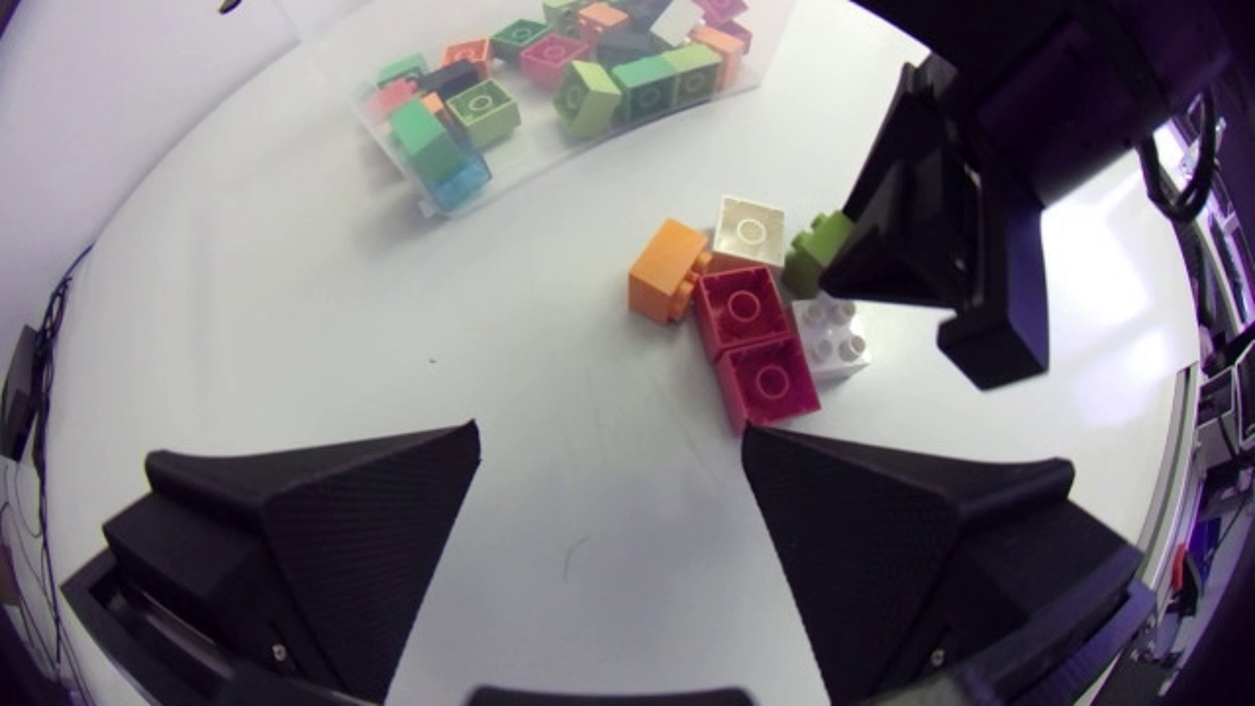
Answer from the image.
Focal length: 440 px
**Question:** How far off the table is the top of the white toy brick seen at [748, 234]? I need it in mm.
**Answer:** 24

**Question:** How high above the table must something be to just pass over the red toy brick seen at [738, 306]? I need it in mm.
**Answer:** 24

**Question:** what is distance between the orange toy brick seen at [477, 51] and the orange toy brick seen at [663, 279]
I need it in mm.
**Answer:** 113

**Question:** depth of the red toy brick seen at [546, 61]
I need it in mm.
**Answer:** 161

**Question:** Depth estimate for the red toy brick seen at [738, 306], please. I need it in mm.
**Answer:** 178

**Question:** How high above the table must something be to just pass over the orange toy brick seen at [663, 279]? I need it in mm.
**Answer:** 32

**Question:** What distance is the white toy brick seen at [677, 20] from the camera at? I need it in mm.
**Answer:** 173

